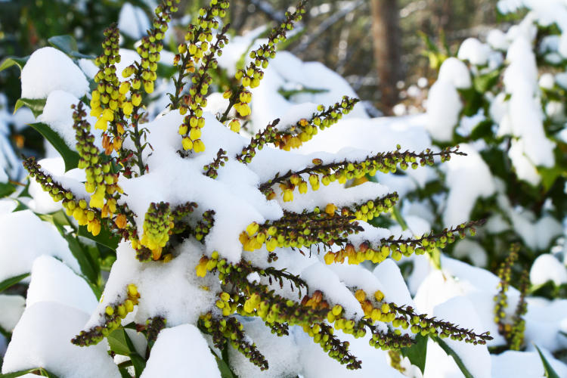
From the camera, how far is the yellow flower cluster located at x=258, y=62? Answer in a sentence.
In this image, the depth of the yellow flower cluster located at x=258, y=62 is roughly 593 millimeters.

